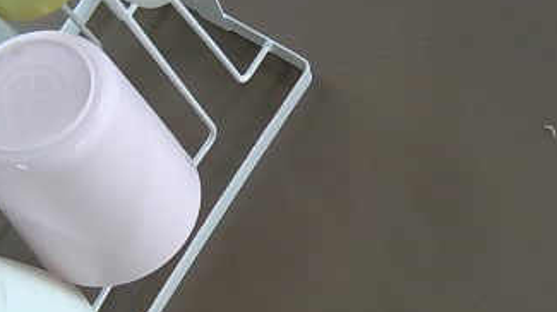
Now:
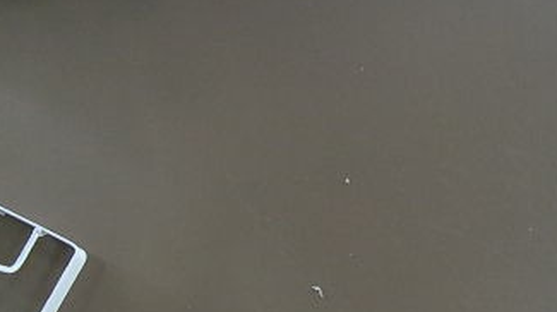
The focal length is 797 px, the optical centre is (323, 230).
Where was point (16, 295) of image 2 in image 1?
[238, 110]
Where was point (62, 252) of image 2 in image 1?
[286, 73]
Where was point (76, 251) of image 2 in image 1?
[304, 70]
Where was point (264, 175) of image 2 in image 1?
[499, 11]
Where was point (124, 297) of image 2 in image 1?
[348, 120]
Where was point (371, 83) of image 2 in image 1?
out of view
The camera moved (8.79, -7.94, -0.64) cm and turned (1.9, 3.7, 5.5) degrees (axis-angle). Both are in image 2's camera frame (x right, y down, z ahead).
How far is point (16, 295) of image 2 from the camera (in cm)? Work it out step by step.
Match in image 1: (238, 110)
Lens distortion: small
Without the rotation = (238, 110) rotated by (-1.9, -3.7, -5.5) degrees = (176, 147)
Disparity in x = 176 − 16 = 160 px
Pixels from centre = 176 − 323 = -147 px
Depth = (focal length × move right − pixels from centre × move ahead) / disparity = (797 × 8.79 − (-147) × (-0.64)) / 160 = (7005.63 − 94.08) / 160 = 6911.55 / 160 = 43.2 cm
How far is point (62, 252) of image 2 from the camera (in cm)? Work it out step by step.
Match in image 1: (286, 73)
Lens distortion: small
Without the rotation = (286, 73) rotated by (-1.9, -3.7, -5.5) degrees = (221, 106)
Disparity in x = 221 − 62 = 159 px
Pixels from centre = 221 − 323 = -102 px
Depth = (focal length × move right − pixels from centre × move ahead) / disparity = (797 × 8.79 − (-102) × (-0.64)) / 159 = (7005.63 − 65.28) / 159 = 6940.35 / 159 = 43.7 cm
